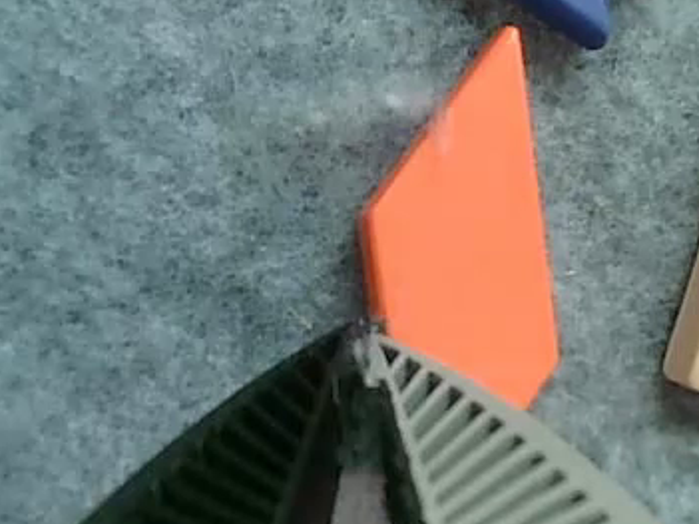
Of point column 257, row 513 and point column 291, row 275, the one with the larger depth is point column 291, row 275.
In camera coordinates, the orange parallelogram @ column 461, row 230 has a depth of 121 millimeters.
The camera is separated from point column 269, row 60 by 123 millimeters.
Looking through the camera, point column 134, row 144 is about 121 millimeters away.
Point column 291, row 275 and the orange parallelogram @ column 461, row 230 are 24 millimeters apart.
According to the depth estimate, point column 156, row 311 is 124 millimeters from the camera.
